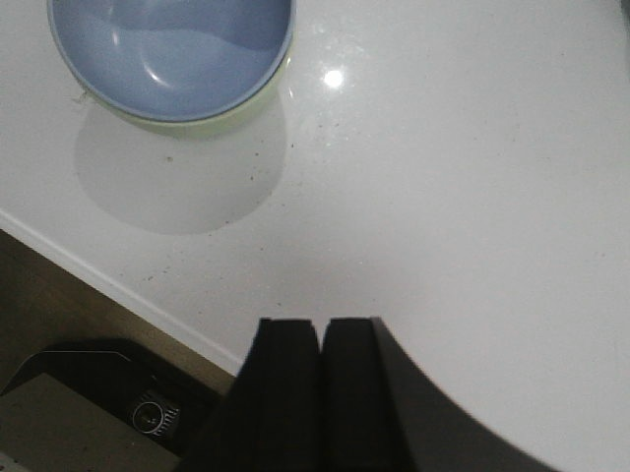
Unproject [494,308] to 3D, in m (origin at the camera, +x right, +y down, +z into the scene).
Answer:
(0.115, 0.053, 0.306)

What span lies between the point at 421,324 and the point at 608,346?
117 mm

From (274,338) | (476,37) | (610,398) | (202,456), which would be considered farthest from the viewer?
(476,37)

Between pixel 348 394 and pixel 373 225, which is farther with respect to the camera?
pixel 373 225

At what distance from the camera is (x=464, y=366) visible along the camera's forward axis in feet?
0.970

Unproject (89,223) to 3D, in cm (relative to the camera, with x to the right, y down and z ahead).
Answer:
(-14.0, -0.1, 30.6)

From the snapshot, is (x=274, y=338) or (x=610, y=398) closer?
(x=274, y=338)

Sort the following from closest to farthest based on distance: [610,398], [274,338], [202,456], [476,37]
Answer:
[202,456]
[274,338]
[610,398]
[476,37]

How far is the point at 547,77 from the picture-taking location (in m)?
0.352

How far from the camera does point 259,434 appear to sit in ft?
0.251

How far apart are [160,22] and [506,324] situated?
298mm

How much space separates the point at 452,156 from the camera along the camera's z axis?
33.2 centimetres

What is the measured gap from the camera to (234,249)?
0.307 meters

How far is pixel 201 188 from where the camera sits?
1.038ft

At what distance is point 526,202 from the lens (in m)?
0.325

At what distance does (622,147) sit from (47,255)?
0.388 metres

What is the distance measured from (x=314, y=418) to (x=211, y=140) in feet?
0.883

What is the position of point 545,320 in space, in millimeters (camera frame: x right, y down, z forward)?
(146, 60, 305)

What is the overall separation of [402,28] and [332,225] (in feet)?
0.525

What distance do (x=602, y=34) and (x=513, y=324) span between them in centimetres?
23.2

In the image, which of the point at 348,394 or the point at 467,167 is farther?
the point at 467,167

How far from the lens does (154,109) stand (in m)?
0.306

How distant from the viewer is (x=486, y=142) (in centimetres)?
33.6
